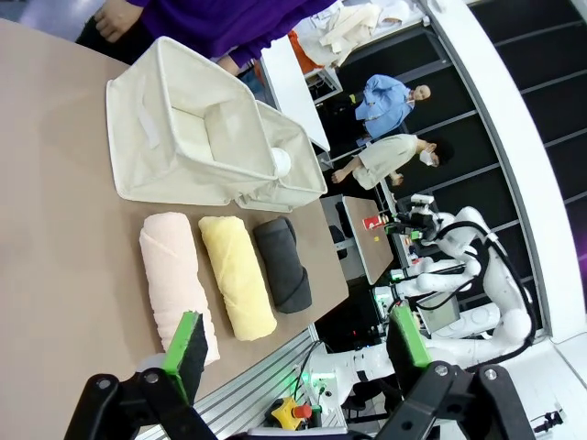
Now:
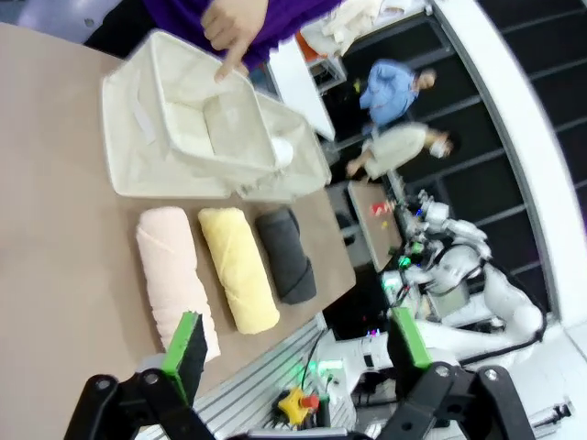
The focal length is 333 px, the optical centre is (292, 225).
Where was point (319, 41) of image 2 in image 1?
[317, 51]
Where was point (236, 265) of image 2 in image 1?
[235, 272]
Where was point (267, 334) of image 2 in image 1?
[263, 341]
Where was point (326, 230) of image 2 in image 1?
[321, 241]
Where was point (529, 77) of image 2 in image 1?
[524, 91]
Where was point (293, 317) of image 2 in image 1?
[289, 326]
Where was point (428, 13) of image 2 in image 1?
[426, 24]
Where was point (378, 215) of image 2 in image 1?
[370, 230]
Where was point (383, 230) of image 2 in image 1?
[376, 245]
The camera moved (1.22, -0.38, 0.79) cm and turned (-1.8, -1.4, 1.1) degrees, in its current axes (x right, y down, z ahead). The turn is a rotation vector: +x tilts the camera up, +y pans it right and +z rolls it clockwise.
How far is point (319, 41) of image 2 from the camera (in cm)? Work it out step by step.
Match in image 1: (317, 51)
Lens distortion: too large to triangulate
Depth ≈ 217.3 cm
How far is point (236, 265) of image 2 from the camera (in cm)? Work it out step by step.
Match in image 1: (235, 272)
Lens distortion: small
Corrected for the turn = (235, 272) rotated by (1.8, 1.4, -1.1) degrees = (244, 262)
Disparity in x = 244 - 236 = 8 px, too small to triangulate
Depth ≈ 53.9 cm
